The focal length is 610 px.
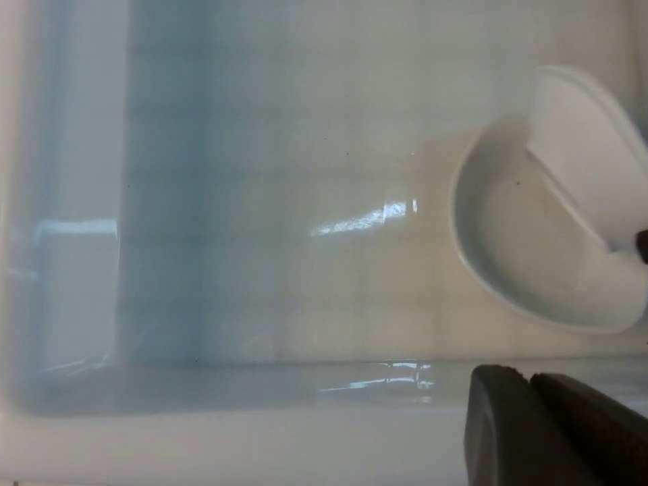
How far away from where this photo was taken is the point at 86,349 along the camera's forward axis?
34.2cm

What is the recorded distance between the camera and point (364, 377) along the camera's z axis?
35.8 cm

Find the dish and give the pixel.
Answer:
[588, 148]

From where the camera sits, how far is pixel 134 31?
0.38 metres

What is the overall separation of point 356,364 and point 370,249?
0.07m

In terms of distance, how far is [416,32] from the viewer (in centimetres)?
40.5

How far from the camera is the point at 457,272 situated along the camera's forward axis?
379mm

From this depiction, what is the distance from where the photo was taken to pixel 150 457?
201 millimetres

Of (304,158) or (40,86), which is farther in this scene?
(304,158)

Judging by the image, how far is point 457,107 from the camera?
0.40m

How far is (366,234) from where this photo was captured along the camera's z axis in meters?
0.38

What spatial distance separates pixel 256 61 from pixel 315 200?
9.7 cm

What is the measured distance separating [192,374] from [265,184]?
0.12m

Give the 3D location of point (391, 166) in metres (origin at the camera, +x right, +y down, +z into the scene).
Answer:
(0.042, -0.048, 0.386)

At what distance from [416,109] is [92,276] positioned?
0.738ft

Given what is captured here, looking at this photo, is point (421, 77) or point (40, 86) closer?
point (40, 86)

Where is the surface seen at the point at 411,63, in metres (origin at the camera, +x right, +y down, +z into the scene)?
(0.056, -0.116, 0.401)

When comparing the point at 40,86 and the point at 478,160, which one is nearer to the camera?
the point at 40,86
